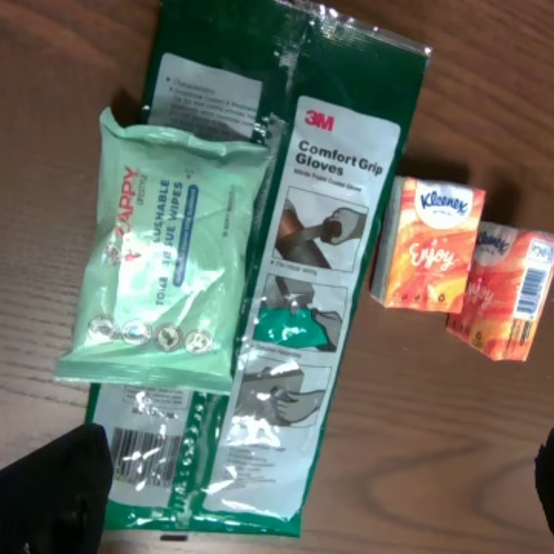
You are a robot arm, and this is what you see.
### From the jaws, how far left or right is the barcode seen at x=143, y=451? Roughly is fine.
10cm left

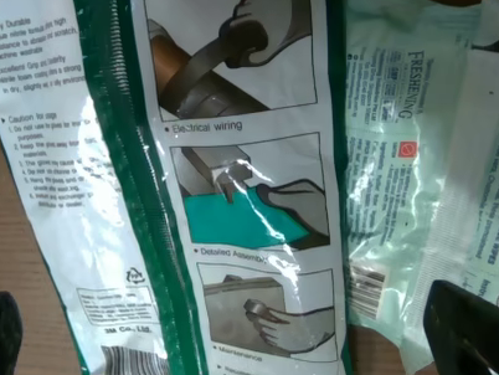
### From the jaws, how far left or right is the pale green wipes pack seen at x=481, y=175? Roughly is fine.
8cm right

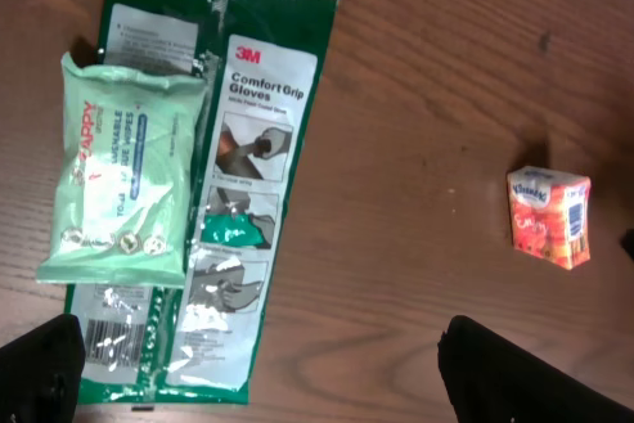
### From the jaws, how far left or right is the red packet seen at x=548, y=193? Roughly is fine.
22cm right

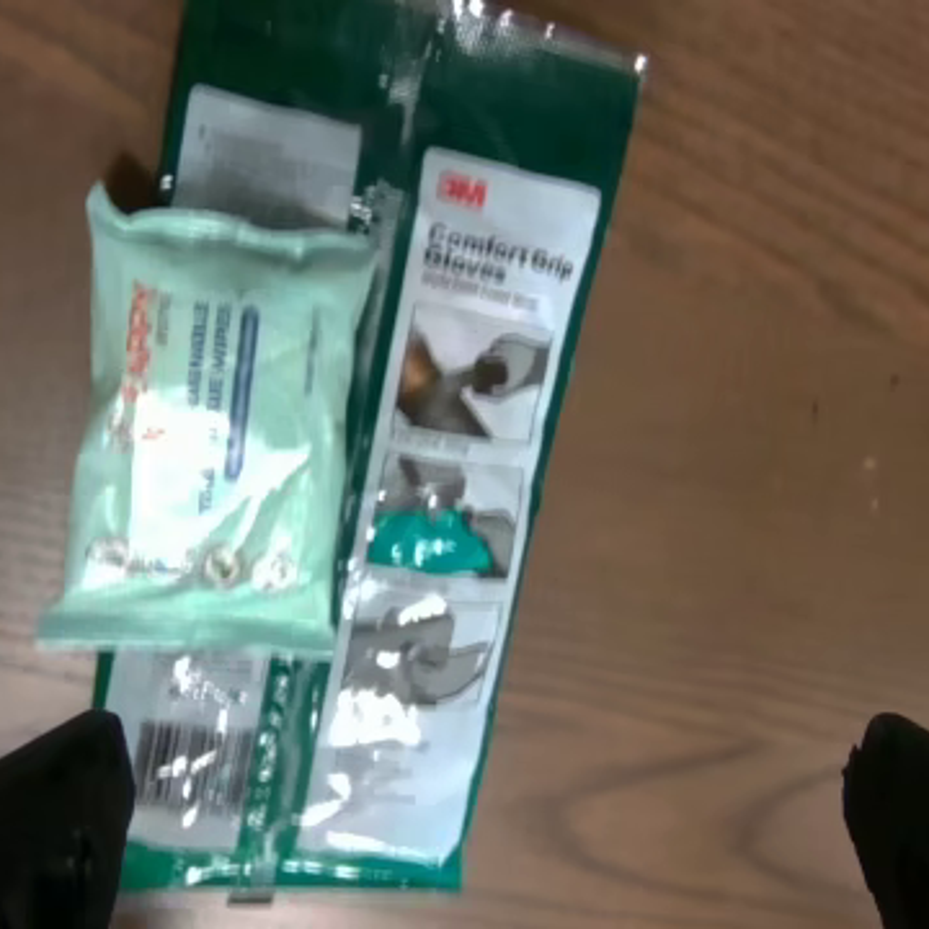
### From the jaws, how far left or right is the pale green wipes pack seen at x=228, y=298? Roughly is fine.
7cm left

